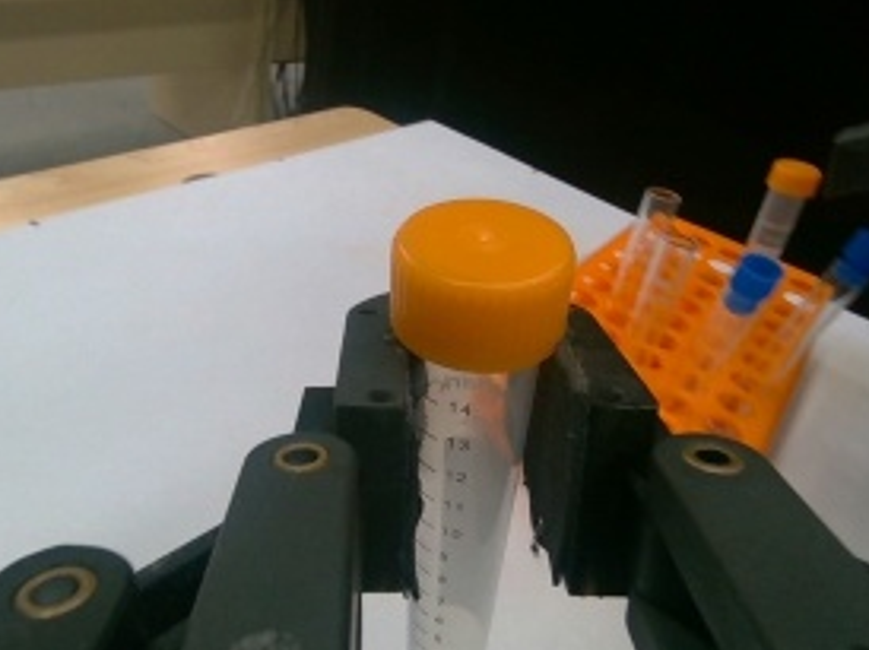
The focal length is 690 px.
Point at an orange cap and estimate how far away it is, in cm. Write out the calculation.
Position in the image: (483, 255)
Edge pixels: (393, 273), (569, 298)
Apparent size = √((569 − 393)² + (298 − 273)²) = 178 px
Actual size ≈ 2.2 cm
Depth = focal length × actual size / apparent size = 690 × 2.2 / 178 = 8.5 cm
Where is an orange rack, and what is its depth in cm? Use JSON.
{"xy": [727, 401], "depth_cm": 31.8}
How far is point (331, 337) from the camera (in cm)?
38.0
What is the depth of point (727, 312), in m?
0.258
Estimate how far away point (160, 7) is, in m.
1.591
